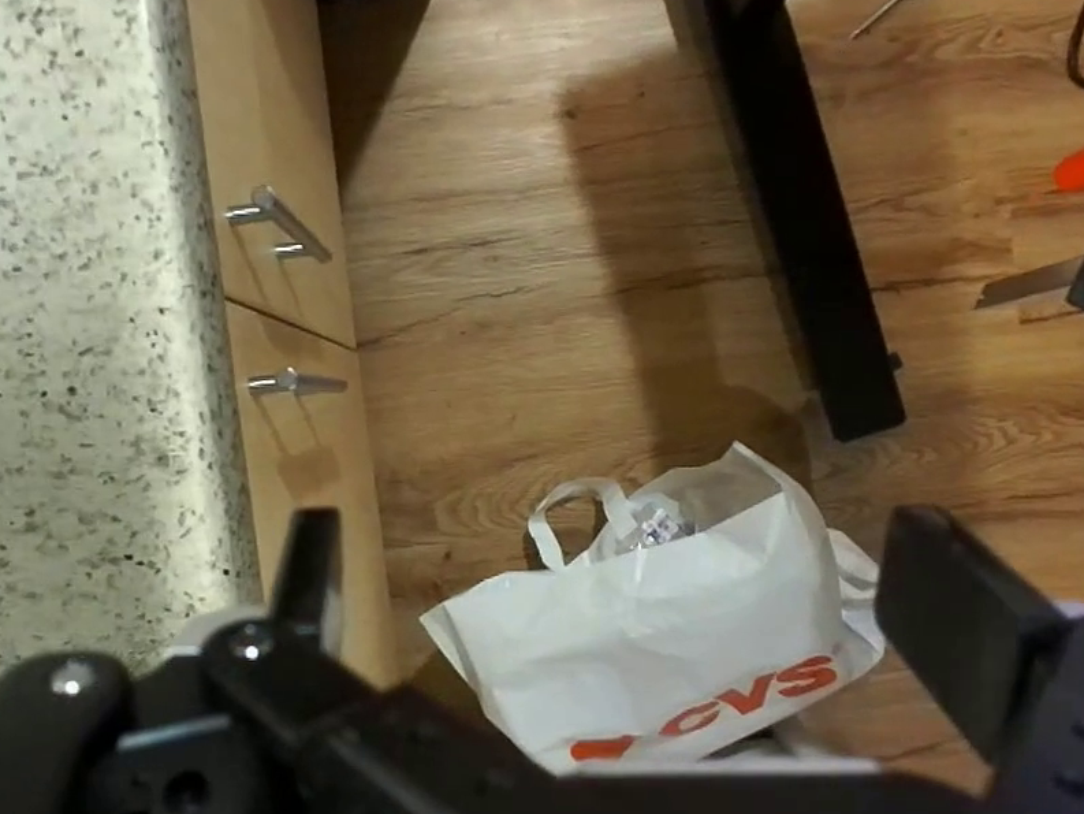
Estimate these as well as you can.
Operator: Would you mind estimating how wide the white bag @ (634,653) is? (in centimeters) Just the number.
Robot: 34.9
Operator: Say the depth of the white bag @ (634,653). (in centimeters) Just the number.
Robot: 89.6
